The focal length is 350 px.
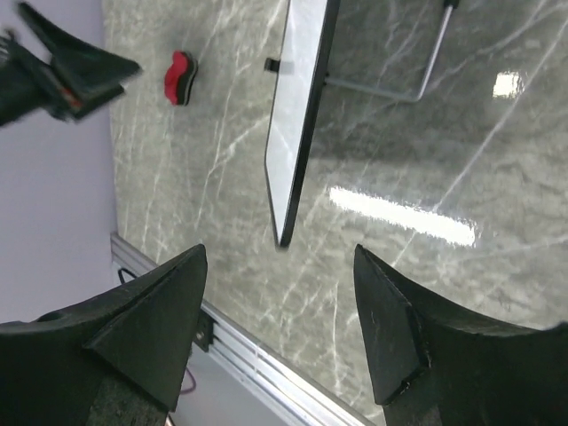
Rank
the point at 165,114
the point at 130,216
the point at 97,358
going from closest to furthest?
the point at 97,358
the point at 165,114
the point at 130,216

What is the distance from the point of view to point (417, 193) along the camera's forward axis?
307 mm

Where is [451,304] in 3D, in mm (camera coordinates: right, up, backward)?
(40, -23, -86)

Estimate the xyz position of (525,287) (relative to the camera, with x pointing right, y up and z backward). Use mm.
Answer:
(179, -59, -263)

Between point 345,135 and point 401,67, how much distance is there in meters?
0.080

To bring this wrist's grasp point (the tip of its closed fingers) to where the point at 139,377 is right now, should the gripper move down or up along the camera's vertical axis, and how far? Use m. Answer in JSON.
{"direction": "down", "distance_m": 0.023}

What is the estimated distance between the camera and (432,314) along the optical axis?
3.01 inches

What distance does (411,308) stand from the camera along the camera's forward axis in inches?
3.24

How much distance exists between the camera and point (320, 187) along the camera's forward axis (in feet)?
1.234

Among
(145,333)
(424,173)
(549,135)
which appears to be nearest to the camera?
(145,333)

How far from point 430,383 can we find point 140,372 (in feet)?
0.221

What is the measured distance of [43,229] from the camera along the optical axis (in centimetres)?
70.7

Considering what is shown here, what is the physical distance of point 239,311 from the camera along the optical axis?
52.3 centimetres

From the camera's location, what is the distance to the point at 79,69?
1.217 feet

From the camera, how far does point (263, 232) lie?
45.2 cm

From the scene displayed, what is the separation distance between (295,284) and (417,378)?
0.365 m

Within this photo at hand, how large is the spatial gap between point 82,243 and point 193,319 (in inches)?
30.47

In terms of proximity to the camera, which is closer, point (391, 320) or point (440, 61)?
point (391, 320)

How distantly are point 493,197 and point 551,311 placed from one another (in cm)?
9.3

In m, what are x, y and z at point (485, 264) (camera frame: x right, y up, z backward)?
(0.157, -0.043, -0.279)

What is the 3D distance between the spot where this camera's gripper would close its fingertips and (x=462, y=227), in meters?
0.201

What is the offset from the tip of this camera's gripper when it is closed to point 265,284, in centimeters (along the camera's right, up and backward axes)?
(-2.9, -8.0, -32.0)

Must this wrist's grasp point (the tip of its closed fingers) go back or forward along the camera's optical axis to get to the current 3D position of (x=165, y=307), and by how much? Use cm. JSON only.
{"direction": "back", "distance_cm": 4.8}

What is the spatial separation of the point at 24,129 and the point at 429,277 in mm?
722

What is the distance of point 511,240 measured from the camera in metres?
0.264

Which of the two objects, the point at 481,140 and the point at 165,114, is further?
the point at 165,114

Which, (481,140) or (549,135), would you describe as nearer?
(549,135)
